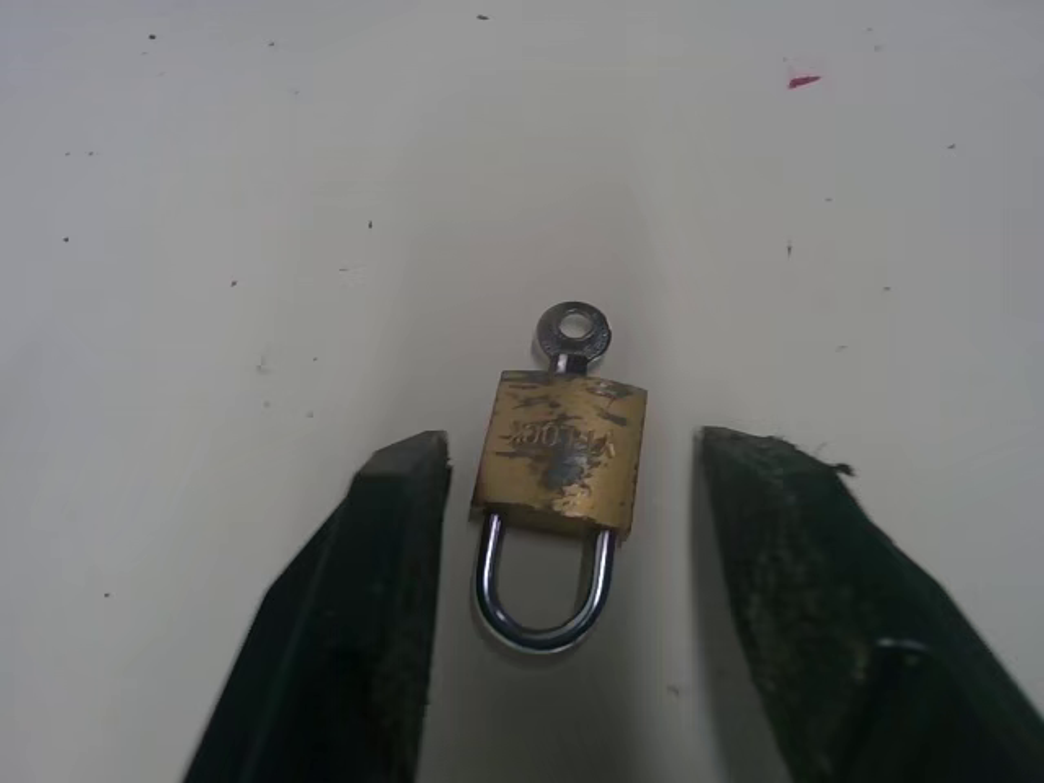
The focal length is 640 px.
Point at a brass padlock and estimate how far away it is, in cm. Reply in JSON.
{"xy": [563, 436], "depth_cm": 9.4}
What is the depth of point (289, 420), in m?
0.11
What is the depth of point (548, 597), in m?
0.09
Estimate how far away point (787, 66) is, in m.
0.13
